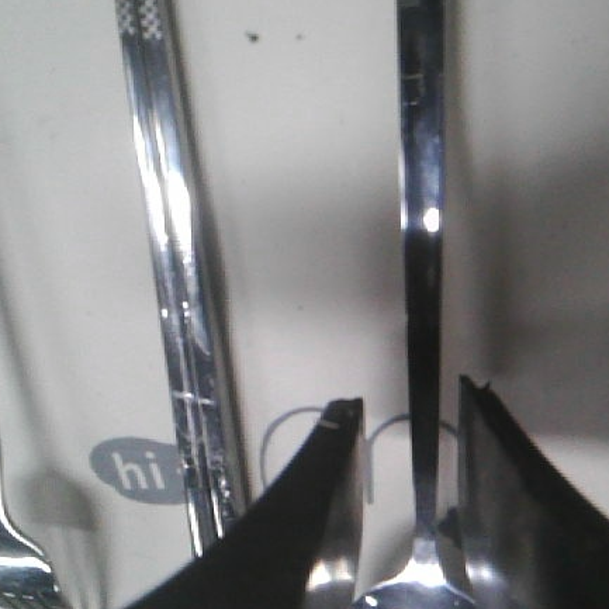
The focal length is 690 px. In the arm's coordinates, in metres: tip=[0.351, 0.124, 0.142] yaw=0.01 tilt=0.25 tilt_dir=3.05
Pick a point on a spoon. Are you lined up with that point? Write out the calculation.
Spoon: pixel (422, 590)
Going straight down, the gripper lands at: (443, 389)
Error right in the picture ≈ -0.004 m
Error up in the picture ≈ -0.049 m
Picture right, in the arm's axes = (cos(yaw), sin(yaw)) = (cos(0.01), sin(0.01)) = (1.000, 0.010)
Picture up, in the arm's axes = (-sin(yaw), cos(yaw)) = (-0.010, 1.000)
Move = error right · picture right + error up · picture up = -0.004 · (1.000, 0.010) + (-0.049) · (-0.010, 1.000) = (-0.004, -0.049) m
New position = tip + move = (0.351, 0.124) + (-0.004, -0.049) = (0.347, 0.075) m
Distance to move = √((-0.004)² + (-0.049)²) = 0.049 m
Lined up (within 0.02 m)? 0.049 ≥ 0.02, so no
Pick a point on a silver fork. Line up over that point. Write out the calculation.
Silver fork: pixel (9, 568)
Going straight down, the gripper lands at: (443, 389)
Error right in the picture ≈ -0.095 m
Error up in the picture ≈ -0.046 m
Picture right, in the arm's axes = (cos(yaw), sin(yaw)) = (cos(0.01), sin(0.01)) = (1.000, 0.010)
Picture up, in the arm's axes = (-sin(yaw), cos(yaw)) = (-0.010, 1.000)
Move = error right · picture right + error up · picture up = -0.095 · (1.000, 0.010) + (-0.046) · (-0.010, 1.000) = (-0.095, -0.047) m
New position = tip + move = (0.351, 0.124) + (-0.095, -0.047) = (0.256, 0.077) m
Distance to move = √((-0.095)² + (-0.047)²) = 0.106 m
Lined up to begin with (within 0.02 m)? 0.106 ≥ 0.02, so no
